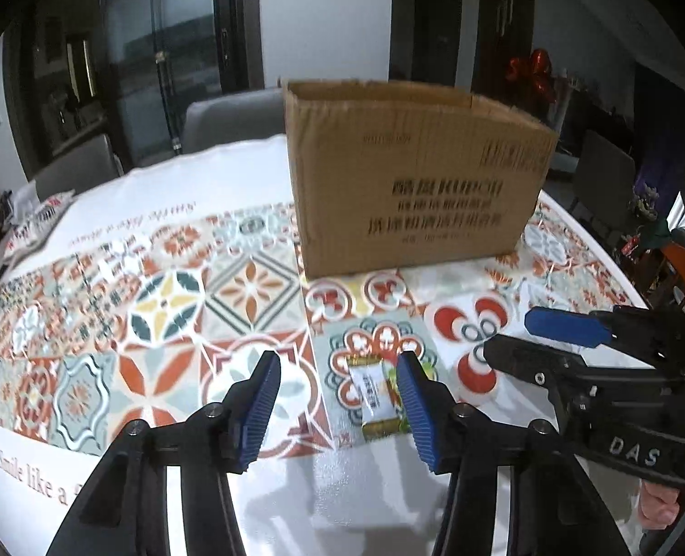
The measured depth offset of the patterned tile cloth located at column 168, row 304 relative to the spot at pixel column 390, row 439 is 0.07 m.
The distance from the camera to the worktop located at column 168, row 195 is 0.38 m.
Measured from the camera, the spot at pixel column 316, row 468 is 0.14 m away.
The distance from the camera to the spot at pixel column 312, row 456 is 0.15 m.
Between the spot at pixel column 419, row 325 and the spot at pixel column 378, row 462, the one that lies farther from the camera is the spot at pixel column 419, row 325.
